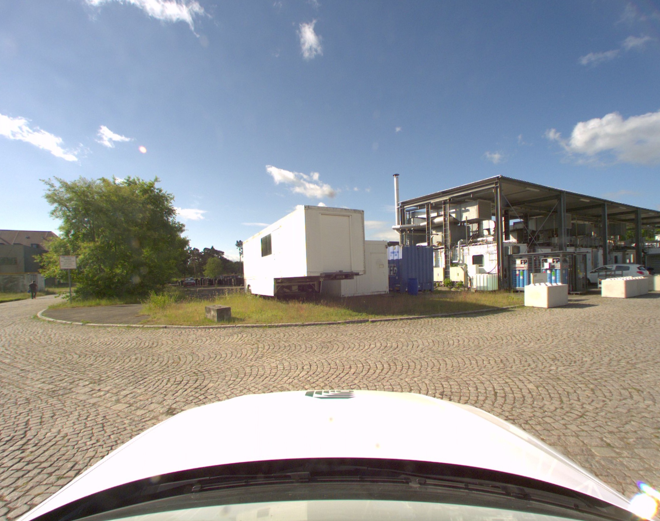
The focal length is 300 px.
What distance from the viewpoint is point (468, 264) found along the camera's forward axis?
2035 cm

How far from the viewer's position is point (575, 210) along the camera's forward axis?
27.8m

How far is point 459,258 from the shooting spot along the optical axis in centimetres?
2100

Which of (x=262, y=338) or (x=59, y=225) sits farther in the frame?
(x=59, y=225)

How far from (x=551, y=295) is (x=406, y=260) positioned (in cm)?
709

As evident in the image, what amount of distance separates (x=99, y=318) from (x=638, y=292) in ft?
78.6

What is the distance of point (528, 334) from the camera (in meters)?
6.76

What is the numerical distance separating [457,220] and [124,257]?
23.7 meters

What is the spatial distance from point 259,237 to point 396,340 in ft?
36.1

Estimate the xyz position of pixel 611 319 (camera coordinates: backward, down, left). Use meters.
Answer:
(-8.42, 1.66, -7.94)

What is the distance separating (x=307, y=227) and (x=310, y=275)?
1645mm

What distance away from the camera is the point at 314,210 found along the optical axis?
10638 mm

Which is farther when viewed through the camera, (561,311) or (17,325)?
(17,325)

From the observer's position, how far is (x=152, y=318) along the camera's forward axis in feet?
35.3

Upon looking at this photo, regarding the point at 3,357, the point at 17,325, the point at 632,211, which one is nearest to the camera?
the point at 3,357

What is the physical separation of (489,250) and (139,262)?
78.0 feet

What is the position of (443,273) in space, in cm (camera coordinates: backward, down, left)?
(-2143, 95, -815)

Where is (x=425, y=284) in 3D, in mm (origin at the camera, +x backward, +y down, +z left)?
(-17573, 1429, -5657)

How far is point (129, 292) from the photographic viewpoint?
19.9m

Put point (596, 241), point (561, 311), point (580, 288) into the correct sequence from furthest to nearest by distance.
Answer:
point (596, 241) > point (580, 288) > point (561, 311)

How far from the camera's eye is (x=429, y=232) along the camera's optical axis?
22566 mm

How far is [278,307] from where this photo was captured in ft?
38.6
